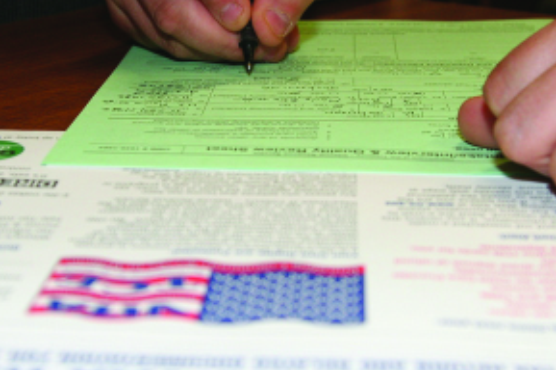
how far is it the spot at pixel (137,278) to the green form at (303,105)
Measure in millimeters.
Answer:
Roughly 155 mm
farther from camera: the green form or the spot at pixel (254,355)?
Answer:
The green form
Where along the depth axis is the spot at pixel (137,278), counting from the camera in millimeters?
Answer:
Roughly 335 mm
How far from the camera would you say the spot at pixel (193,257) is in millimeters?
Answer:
Roughly 344 mm
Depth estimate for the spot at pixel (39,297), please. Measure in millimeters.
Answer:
Roughly 327 mm
